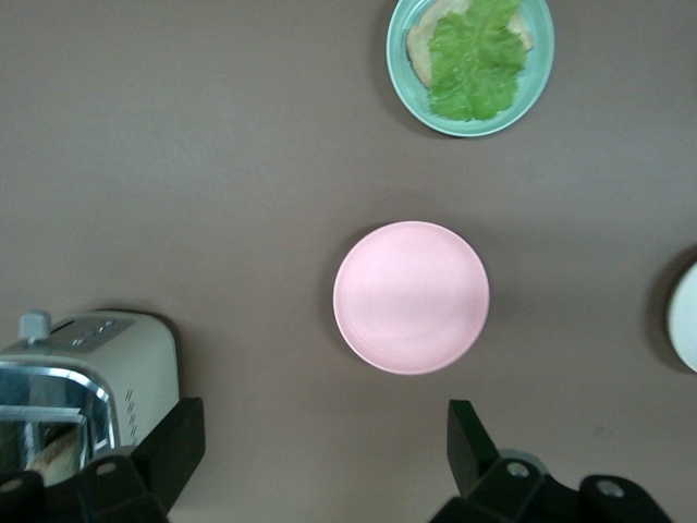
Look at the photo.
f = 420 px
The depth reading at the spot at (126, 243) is fifty-four centimetres.
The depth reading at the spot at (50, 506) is ten centimetres.
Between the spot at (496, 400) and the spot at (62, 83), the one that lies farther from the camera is the spot at (496, 400).
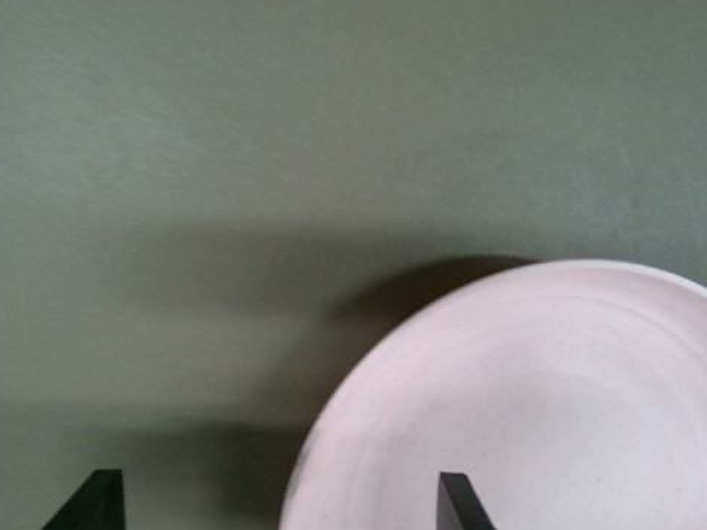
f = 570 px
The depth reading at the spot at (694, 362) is twenty-two centimetres.
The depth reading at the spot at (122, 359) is nineteen centimetres.
